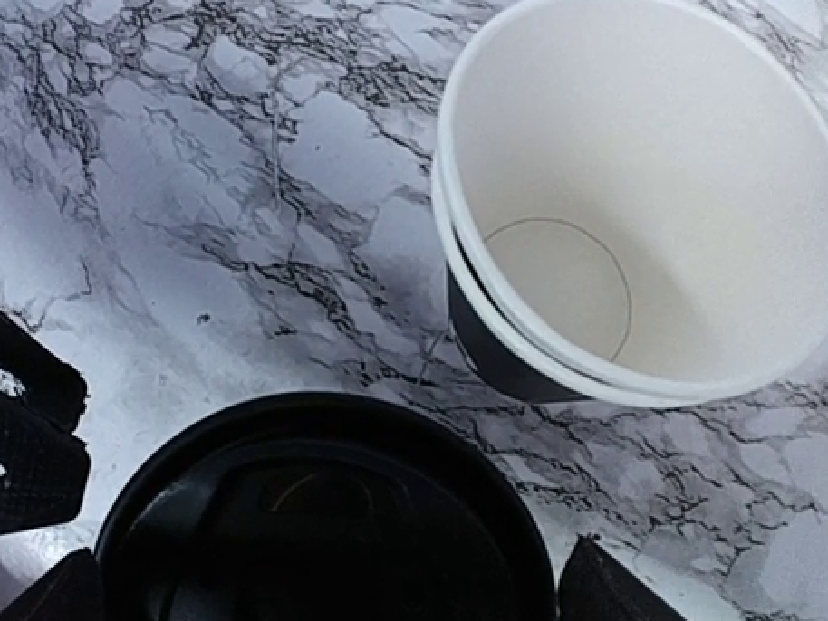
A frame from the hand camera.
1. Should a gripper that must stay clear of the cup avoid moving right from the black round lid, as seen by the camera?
Yes.
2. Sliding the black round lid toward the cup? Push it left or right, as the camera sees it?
Right.
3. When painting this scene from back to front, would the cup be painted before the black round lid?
Yes.
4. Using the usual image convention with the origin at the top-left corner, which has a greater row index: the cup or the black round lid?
The black round lid.
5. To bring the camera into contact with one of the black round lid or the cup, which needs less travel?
The black round lid.
